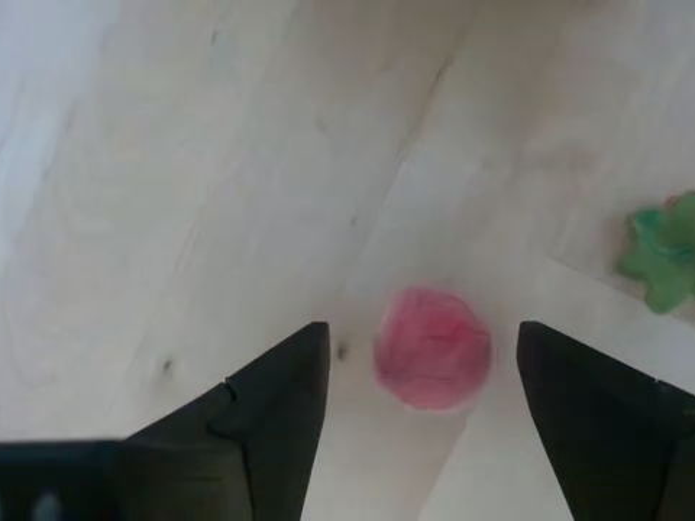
Along the viewing direction, how far away is the red strawberry seen at (433, 348)? Use a full sentence.
Measured from the camera, the red strawberry seen at (433, 348) is 11.8 cm away.
The red strawberry seen at (433, 348) from pixel (396, 272), distance? Use a full sentence.
The direct distance between the red strawberry seen at (433, 348) and pixel (396, 272) works out to 2.4 cm.
How far does the camera sit from pixel (6, 420)? Use a full sentence.
The distance between the lens and pixel (6, 420) is 14.7 cm.
From this vantage point, how far off is pixel (600, 67)? Use a full sentence.
Pixel (600, 67) appears at a camera distance of 12.1 cm.
How far does pixel (351, 335) lie from the point of view of this shot? Use a full sentence.
The camera is separated from pixel (351, 335) by 13.1 cm.
